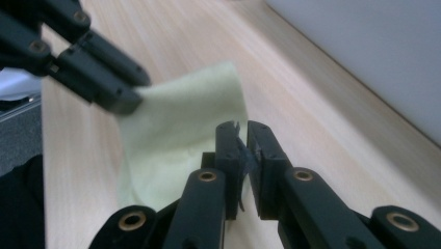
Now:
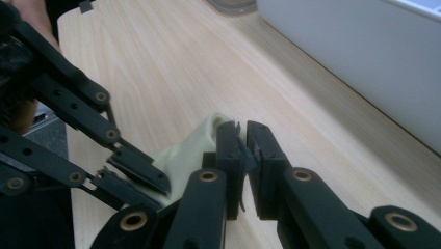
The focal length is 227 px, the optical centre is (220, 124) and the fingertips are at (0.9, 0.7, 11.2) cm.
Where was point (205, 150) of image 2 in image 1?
[204, 149]
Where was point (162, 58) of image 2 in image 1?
[154, 42]
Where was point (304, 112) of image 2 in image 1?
[309, 108]
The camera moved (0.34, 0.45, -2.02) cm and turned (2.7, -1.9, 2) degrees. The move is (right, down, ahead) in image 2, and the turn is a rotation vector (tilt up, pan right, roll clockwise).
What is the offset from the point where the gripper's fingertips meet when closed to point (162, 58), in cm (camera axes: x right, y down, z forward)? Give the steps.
Same point in image 1: (154, 42)
Lens distortion: small
Corrected for the turn = (154, 42) rotated by (-2.7, 1.9, -2) degrees = (160, 57)
Disparity in x = 160 - 162 = -2 px, too small to triangulate
Depth: about 26.3 cm
Right of the camera = (x - centre x) * depth / focal length = (162 - 220) * 26.3 / 227 = -6.7 cm
Down from the camera = (y - centre y) * depth / focal length = (58 - 124) * 26.3 / 227 = -7.6 cm
From the fingertips = (right, down, depth) - fingertips = (-6.7, -7.6, 26.3) - (0.9, 0.7, 11.2) = (-7.6, -8.3, 15.1) cm
Would the fingertips close on that exact spot? no
